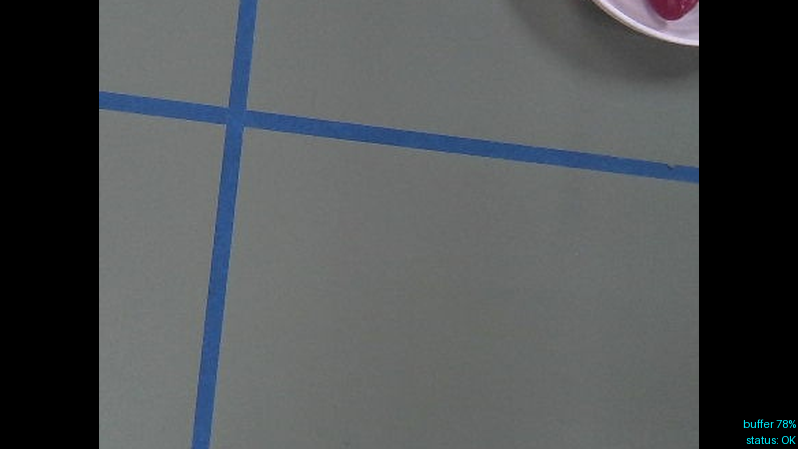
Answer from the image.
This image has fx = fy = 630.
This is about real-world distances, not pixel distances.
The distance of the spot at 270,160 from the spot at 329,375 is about 5 inches.
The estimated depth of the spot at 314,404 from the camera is 14 inches.
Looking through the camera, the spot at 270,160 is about 14 inches away.
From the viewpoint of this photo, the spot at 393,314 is 15 inches away.
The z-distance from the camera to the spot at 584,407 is 16 inches.
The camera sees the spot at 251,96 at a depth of 14 inches.
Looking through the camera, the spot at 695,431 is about 16 inches away.
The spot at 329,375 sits 15 inches from the camera.
